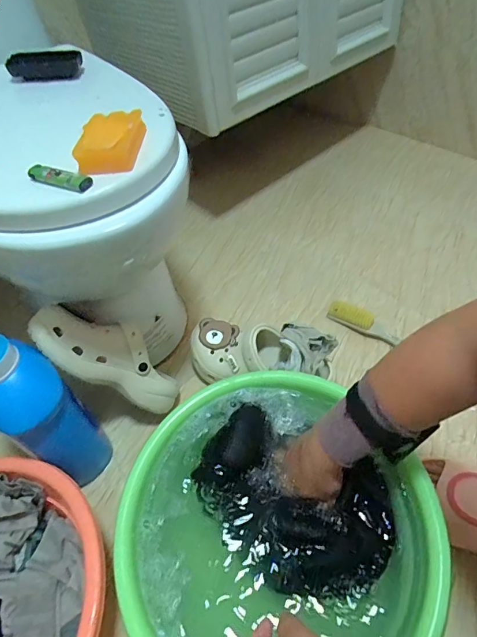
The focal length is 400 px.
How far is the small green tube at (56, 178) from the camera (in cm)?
43.4
